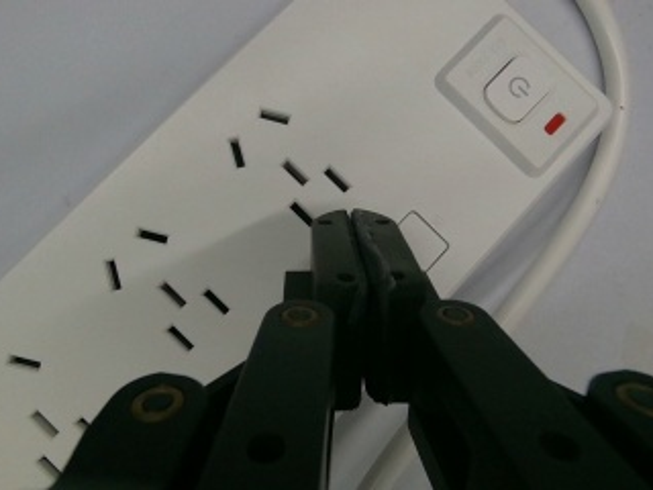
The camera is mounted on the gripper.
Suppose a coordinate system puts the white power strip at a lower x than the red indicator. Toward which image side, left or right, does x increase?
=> right
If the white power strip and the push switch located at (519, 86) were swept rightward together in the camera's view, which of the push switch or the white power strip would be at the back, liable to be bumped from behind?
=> the white power strip
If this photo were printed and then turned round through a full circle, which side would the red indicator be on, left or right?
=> right
